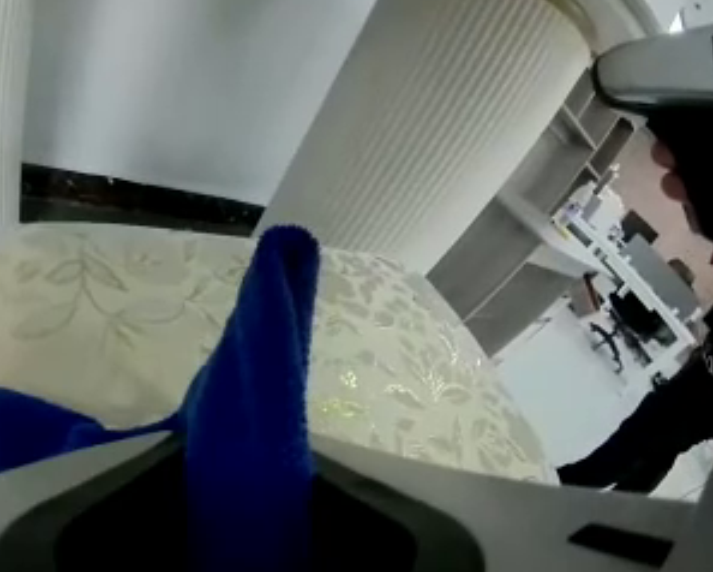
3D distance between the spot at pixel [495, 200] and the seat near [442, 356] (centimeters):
92
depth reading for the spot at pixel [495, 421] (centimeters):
24
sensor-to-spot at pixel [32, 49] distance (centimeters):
40
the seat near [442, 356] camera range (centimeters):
25
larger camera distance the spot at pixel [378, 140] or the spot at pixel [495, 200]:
spot at pixel [495, 200]
